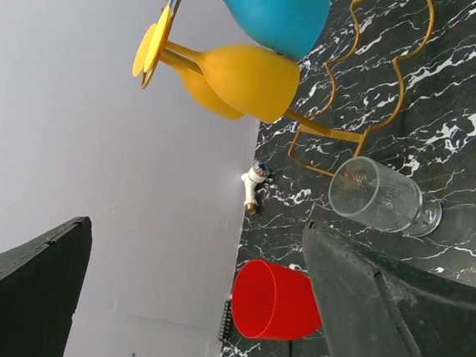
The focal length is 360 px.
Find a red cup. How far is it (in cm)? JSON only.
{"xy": [279, 308], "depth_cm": 35.6}
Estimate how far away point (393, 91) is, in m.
0.519
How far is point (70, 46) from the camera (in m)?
0.684
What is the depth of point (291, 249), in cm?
61.1
